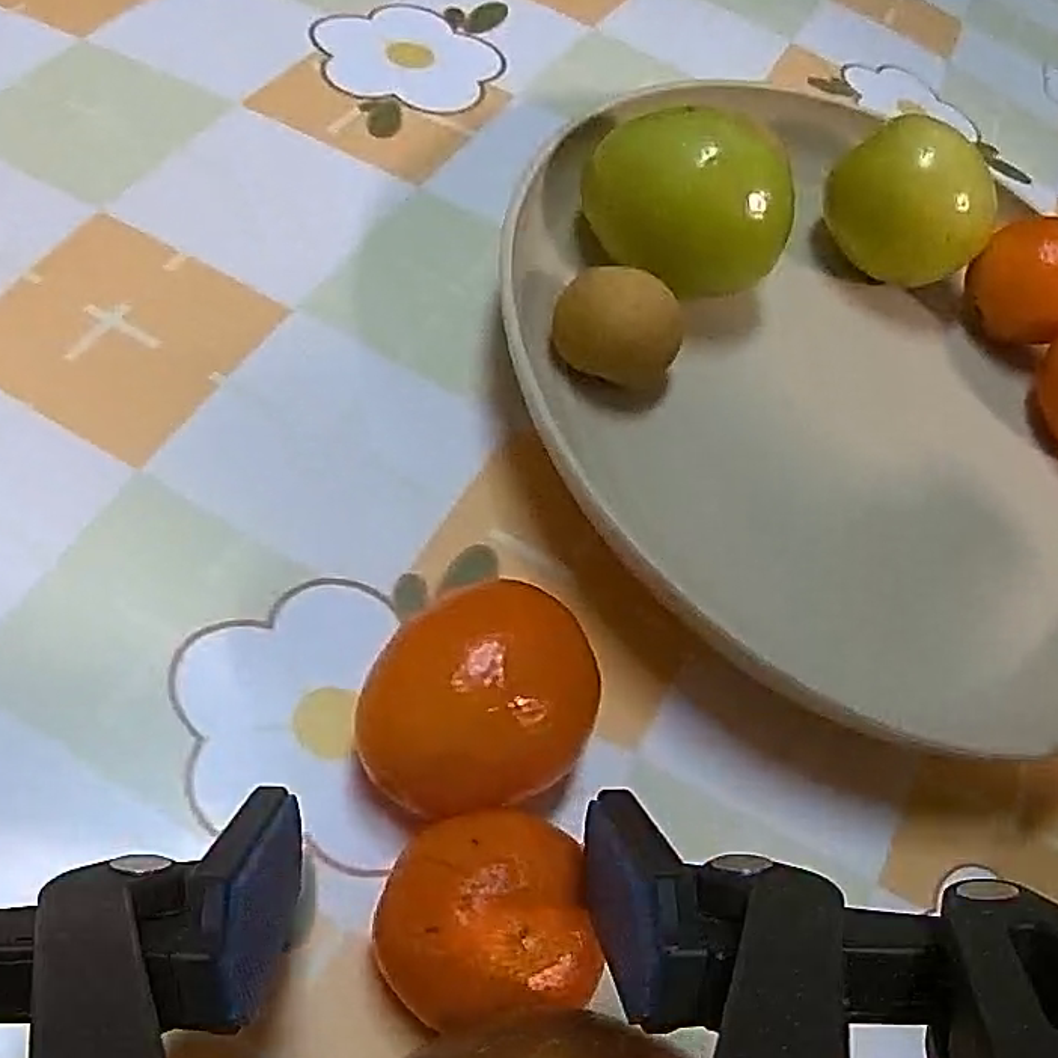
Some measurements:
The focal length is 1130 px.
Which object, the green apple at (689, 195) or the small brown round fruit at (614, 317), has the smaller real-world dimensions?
small brown round fruit
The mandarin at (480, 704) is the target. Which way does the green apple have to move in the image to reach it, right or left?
left
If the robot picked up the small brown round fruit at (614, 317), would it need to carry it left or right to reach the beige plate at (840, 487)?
right
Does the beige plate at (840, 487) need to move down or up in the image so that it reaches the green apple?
up
